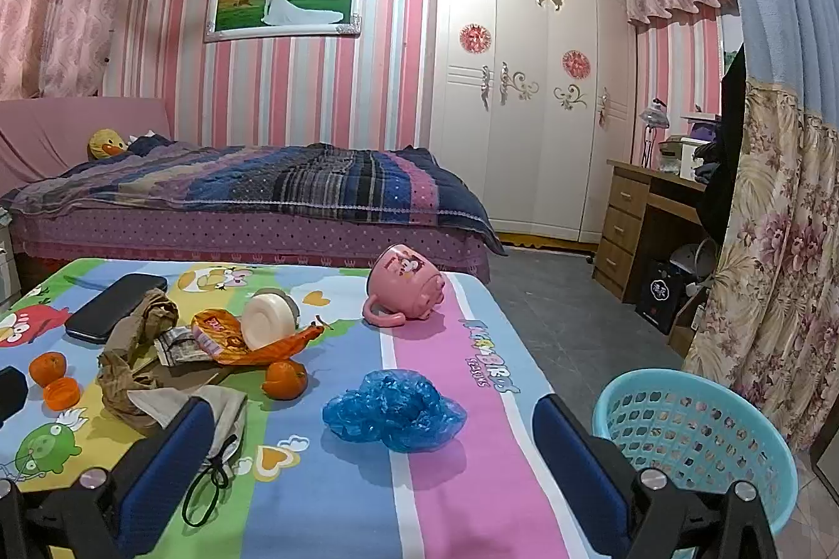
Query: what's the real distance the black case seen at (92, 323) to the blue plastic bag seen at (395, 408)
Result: That's roughly 36.4 centimeters.
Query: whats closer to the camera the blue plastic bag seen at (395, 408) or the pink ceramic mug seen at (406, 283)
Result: The blue plastic bag is closer.
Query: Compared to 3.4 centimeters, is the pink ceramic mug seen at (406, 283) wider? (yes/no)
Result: yes
